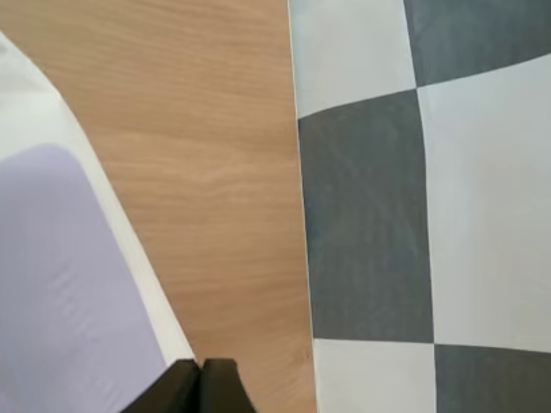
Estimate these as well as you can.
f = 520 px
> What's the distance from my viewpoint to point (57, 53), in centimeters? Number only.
24.5
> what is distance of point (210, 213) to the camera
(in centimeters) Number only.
30.3
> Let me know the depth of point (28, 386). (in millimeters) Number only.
138
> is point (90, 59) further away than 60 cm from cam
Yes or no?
No.
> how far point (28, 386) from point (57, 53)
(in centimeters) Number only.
16.6
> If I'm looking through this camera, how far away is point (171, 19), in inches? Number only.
11.7
